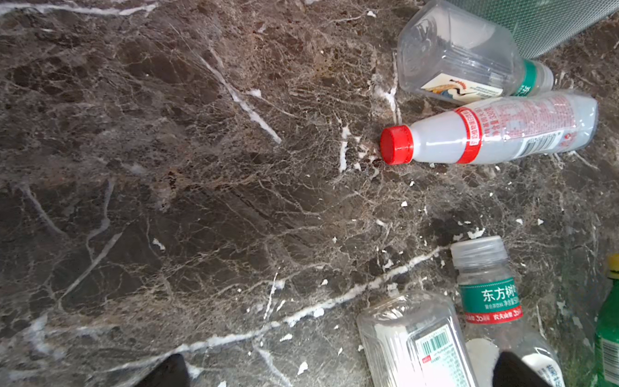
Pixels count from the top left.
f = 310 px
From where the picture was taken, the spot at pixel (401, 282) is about 25.3 cm away.
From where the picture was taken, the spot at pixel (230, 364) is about 21.2 cm away.
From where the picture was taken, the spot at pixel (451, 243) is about 27.1 cm away.
